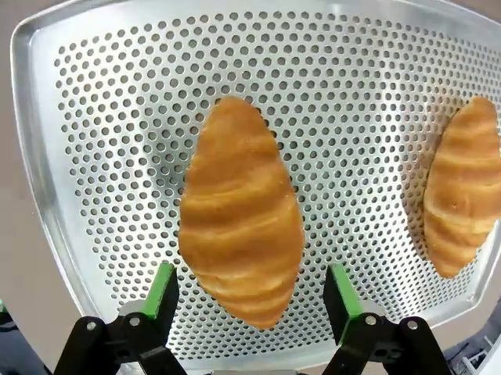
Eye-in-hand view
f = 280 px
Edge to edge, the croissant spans 6.3 centimeters.
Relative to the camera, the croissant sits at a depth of 13.1 centimeters.
